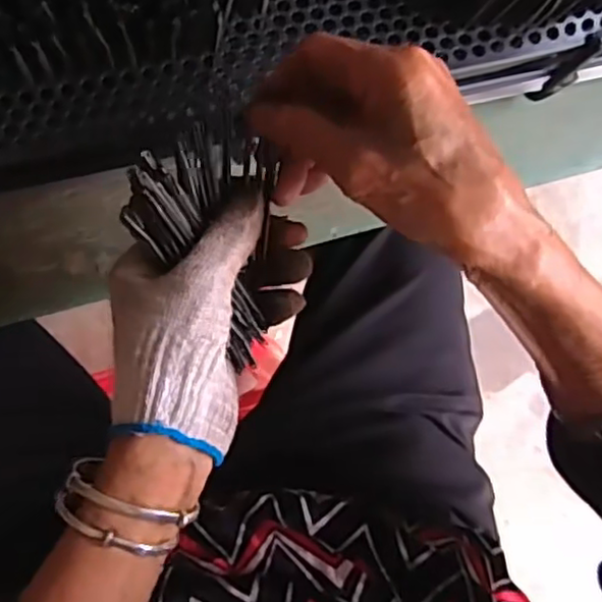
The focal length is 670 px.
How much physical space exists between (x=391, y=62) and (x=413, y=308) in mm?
289

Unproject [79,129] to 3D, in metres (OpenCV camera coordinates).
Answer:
(-0.125, -0.097, 0.354)

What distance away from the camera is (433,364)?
555 millimetres

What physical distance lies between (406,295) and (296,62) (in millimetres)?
275

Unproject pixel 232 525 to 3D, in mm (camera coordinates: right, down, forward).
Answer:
(-44, 131, 405)

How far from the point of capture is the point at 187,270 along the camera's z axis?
0.304 m

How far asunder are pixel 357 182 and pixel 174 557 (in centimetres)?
23.8

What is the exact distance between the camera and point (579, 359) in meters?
0.333

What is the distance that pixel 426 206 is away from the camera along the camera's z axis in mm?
289

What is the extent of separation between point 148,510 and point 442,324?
32.2 centimetres

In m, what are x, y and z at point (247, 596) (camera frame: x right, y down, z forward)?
(-0.033, 0.157, 0.372)

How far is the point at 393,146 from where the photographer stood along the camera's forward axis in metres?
0.286

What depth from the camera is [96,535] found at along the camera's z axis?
28.8 centimetres

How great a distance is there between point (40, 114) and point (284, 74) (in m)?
0.144

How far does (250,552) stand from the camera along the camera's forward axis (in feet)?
1.289

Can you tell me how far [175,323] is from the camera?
29.3 centimetres

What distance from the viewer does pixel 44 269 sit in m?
0.429

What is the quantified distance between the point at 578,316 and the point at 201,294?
16.2cm
